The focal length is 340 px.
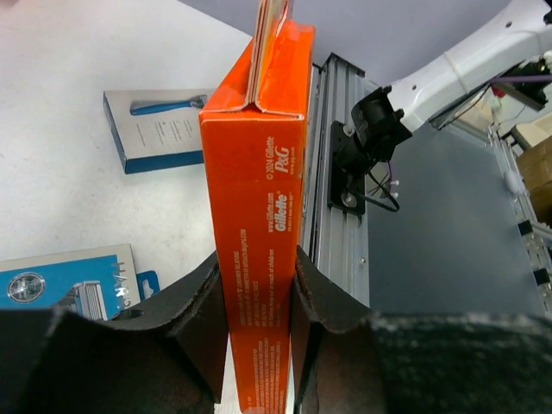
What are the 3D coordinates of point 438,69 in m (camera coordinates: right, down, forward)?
(0.217, -0.187, 0.443)

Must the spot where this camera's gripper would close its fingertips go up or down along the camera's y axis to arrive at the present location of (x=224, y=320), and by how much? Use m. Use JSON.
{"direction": "down", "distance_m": 0.020}

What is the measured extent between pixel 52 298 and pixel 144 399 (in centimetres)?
31.9

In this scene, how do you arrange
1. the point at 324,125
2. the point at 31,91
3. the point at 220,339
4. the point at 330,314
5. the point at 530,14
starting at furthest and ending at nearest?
the point at 324,125 > the point at 31,91 > the point at 530,14 > the point at 220,339 > the point at 330,314

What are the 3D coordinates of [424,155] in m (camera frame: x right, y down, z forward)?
(0.333, -0.122, 0.746)

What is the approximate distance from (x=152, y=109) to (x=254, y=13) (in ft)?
1.239

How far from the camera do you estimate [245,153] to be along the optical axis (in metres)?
0.081

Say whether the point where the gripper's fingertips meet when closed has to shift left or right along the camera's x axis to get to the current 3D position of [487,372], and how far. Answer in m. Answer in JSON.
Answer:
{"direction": "right", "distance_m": 0.024}

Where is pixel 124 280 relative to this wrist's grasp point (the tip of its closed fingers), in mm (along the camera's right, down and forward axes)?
(-147, 54, 193)

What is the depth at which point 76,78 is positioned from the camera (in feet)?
1.552

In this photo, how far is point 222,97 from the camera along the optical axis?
8.3cm

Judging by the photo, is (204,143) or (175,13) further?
(175,13)

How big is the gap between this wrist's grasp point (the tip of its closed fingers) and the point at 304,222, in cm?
37.0

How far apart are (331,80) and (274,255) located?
711 millimetres

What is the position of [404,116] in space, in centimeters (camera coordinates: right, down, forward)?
(17.9, -12.9, 46.5)

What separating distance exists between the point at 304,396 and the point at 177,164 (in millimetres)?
424

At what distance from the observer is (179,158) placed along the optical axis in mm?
453

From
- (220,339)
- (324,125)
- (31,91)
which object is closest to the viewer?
(220,339)

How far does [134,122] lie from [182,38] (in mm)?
259

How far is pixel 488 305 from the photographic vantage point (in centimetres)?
60.0

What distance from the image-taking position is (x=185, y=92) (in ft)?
1.621

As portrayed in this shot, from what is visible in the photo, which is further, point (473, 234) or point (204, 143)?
point (473, 234)

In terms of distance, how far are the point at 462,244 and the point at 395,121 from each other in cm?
32.9

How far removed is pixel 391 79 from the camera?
2.621 ft

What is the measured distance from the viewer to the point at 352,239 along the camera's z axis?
0.542m

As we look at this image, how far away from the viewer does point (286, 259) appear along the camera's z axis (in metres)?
0.104

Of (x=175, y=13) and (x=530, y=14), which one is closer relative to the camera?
(x=530, y=14)
